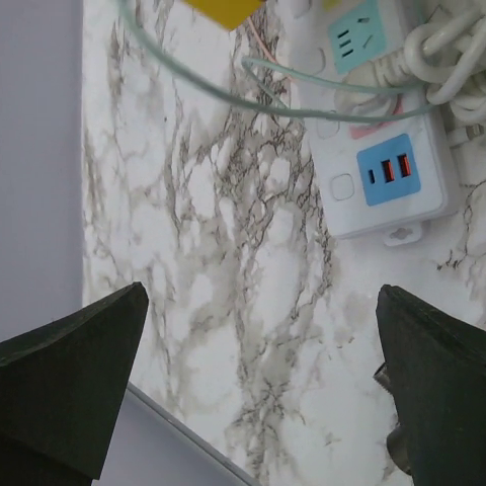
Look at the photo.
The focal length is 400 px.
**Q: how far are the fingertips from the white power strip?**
12.2 cm

